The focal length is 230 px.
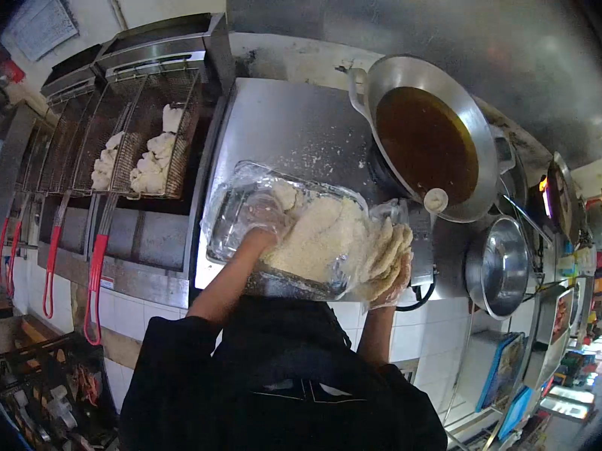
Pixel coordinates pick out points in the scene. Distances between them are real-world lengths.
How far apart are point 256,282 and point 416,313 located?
1.343m

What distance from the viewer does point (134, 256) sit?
0.560 m

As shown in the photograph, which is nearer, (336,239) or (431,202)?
(431,202)

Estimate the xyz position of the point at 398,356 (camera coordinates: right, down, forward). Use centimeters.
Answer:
(70.2, 94.8, 137.2)

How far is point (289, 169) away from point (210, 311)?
0.420 meters

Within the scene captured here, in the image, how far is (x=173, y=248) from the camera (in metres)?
0.598

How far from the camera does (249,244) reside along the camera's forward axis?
0.474 m

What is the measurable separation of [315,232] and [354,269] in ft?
0.585

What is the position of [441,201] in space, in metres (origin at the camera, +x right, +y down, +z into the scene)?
(0.269, -0.046, 0.384)

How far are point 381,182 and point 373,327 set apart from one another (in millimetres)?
418

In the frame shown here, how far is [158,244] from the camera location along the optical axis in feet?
1.944

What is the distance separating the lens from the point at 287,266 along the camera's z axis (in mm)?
570

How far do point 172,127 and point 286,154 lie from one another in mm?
338

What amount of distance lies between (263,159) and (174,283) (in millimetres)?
419

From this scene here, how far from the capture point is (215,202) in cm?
55.3

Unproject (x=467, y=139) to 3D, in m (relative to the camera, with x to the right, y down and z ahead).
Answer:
(0.482, -0.250, 0.510)

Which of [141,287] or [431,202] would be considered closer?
[431,202]

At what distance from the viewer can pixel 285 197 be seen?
1.903ft

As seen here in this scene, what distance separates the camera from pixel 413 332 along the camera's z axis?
1404 millimetres

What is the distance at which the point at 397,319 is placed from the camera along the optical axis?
1.413 meters
